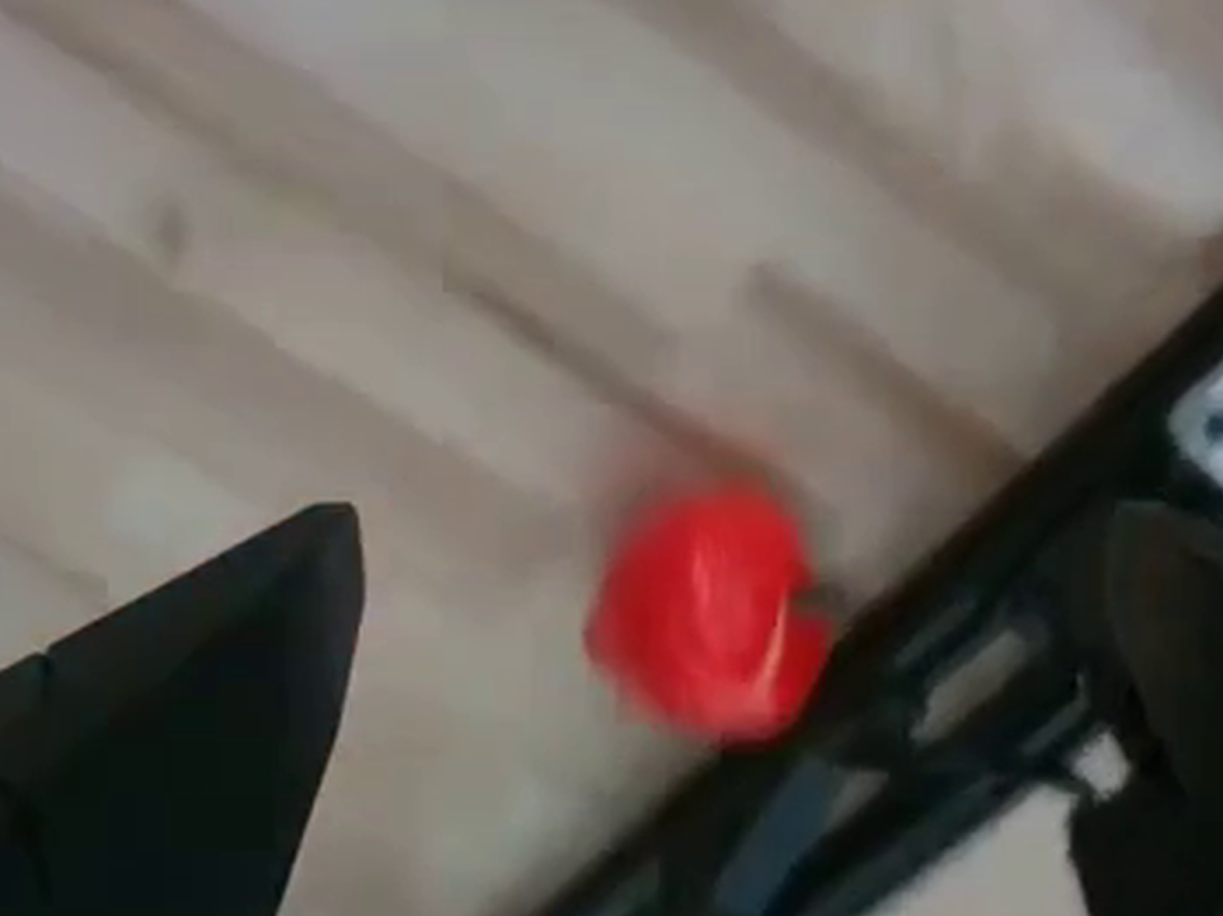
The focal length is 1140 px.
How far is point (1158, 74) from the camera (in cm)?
25.0
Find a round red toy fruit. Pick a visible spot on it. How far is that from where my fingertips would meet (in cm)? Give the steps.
Where the fingertips would meet: pixel (770, 553), depth ~ 10.9 cm
Round red toy fruit: pixel (709, 642), depth ~ 26.9 cm
Ahead = object depth - fingertip depth = 26.9 - 10.9 = 16.0 cm
Right of the fingertips ~ 0.1 cm
Down from the fingertips ~ 4.8 cm
Straight-line distance = sqrt(ahead**2 + right**2 + down**2) = sqrt(16.0**2 + 0.1**2 + 4.8**2) = 16.7 cm
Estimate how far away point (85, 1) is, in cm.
22.9
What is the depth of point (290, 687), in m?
0.09
